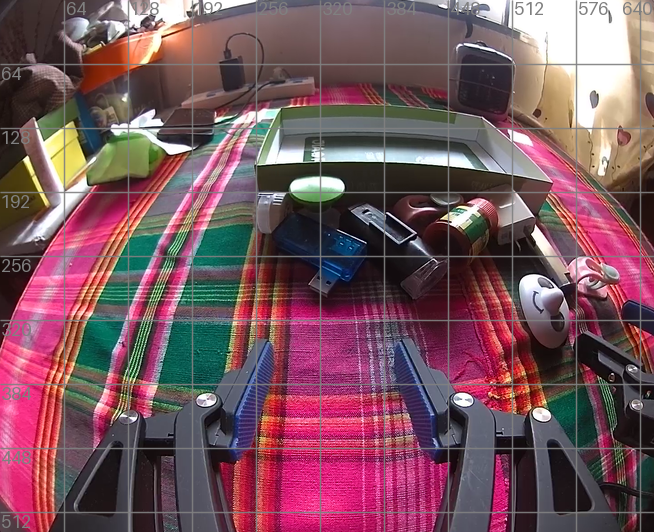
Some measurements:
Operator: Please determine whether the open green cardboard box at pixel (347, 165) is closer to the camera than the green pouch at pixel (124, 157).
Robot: yes
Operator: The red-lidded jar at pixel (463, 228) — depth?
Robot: about 13.4 centimeters
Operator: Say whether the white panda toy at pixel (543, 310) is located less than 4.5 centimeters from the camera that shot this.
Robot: no
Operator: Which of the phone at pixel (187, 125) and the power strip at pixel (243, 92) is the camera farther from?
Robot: the power strip
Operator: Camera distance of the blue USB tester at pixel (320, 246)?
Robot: about 15.0 centimeters
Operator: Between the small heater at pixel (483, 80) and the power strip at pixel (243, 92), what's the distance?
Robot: about 41.3 centimeters
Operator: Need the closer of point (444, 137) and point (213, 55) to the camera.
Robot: point (444, 137)
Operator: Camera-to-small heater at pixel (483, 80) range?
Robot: about 33.2 centimeters
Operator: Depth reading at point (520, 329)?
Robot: about 12.5 centimeters
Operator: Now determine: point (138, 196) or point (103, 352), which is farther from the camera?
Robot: point (138, 196)
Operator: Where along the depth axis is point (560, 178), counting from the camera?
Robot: about 25.4 centimeters
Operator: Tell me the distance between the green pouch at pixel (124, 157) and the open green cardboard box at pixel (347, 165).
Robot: about 25.1 centimeters
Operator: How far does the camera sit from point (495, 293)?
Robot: about 14.3 centimeters
